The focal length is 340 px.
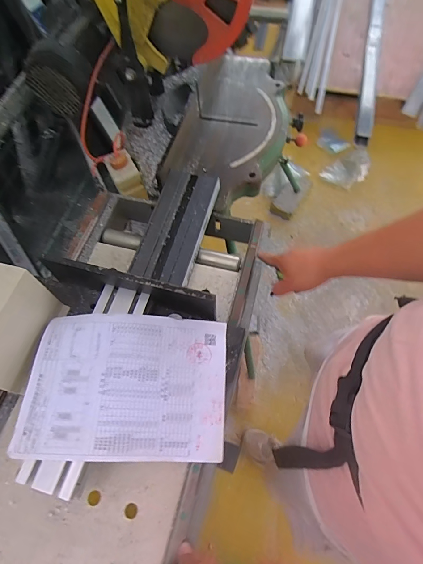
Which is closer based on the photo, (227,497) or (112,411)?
(112,411)

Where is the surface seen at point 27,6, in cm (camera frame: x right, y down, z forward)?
(-52.2, -78.3, 97.0)

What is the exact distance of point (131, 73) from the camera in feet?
2.401

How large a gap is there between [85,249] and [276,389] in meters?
0.925

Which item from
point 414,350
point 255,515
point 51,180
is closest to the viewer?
point 414,350

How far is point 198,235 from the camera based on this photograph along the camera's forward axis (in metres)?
0.679

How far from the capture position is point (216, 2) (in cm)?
62.6

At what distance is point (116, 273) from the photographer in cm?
54.5

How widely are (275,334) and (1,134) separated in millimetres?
1222

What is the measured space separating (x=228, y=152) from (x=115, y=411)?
2.157ft

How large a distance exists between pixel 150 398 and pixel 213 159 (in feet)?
1.943

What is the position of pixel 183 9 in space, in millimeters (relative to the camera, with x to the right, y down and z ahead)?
(-52, -510, 638)

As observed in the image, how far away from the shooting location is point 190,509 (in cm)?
50.0

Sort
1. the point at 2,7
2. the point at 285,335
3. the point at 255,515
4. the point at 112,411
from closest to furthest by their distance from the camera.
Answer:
the point at 112,411 < the point at 2,7 < the point at 255,515 < the point at 285,335

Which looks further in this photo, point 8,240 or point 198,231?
point 8,240

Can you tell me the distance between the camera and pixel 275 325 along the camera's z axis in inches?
56.17

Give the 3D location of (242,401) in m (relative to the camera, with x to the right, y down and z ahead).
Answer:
(0.115, 0.444, 1.264)

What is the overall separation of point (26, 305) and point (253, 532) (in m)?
1.070

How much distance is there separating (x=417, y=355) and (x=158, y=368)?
0.355 m

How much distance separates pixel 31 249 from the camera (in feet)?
5.143

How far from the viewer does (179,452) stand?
49.6 centimetres

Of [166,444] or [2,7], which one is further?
[2,7]

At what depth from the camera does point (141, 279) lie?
53.7 centimetres
